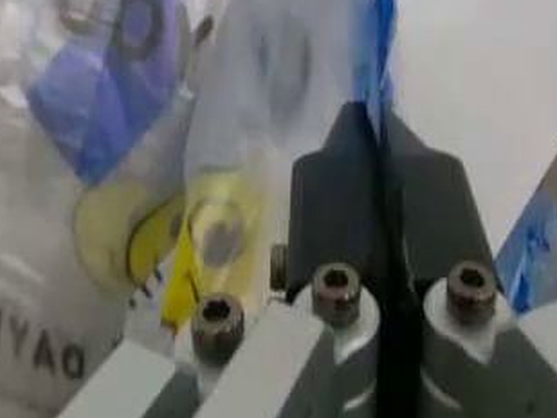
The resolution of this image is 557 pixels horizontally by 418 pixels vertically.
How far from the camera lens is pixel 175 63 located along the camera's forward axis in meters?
0.304

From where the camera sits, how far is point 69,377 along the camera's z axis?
0.323 m

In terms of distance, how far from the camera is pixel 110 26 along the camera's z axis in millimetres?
300

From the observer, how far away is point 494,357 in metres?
0.077

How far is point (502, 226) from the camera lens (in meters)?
0.720

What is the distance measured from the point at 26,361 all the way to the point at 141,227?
7.7 cm

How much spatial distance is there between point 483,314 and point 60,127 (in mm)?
263

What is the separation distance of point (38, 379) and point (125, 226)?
0.244 ft

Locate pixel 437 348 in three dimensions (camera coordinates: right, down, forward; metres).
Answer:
(0.023, 0.015, 0.084)

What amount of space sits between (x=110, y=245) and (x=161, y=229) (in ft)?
0.091

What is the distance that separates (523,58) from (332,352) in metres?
0.550

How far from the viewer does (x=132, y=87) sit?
0.997 ft

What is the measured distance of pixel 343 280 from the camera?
0.292 feet

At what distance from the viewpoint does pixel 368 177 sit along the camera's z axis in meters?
0.111

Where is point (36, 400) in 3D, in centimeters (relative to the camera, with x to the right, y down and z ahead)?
(-12.6, 7.5, 32.3)

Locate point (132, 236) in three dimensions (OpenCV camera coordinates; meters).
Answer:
(-0.077, 0.011, 0.319)

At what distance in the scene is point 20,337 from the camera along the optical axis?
0.314m
